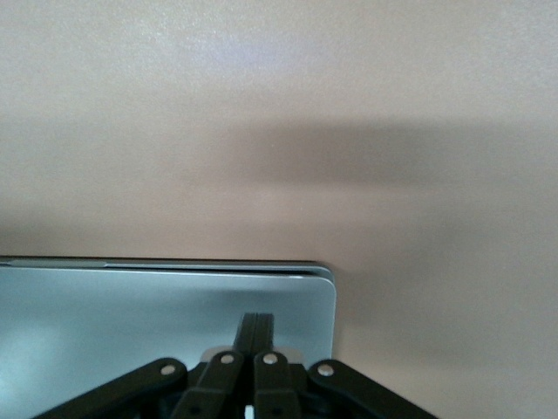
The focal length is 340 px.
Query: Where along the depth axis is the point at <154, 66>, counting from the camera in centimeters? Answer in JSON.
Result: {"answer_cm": 15.8}
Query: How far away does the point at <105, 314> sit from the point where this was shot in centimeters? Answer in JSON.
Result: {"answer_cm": 19.3}
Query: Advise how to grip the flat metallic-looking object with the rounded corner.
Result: Grasp it gently by its thin edges and avoid scraping its smooth face.
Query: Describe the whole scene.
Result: A flat, silvery-blue object with a rounded corner lies on a plain beige surface, partly cut off by the left side of the photo. A black gripper with visible screws reaches in from the bottom edge. Soft shadows fall across the surface on the right.
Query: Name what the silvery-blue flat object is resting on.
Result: A plain beige surface
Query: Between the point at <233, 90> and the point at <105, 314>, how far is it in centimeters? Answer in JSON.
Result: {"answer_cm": 14.5}
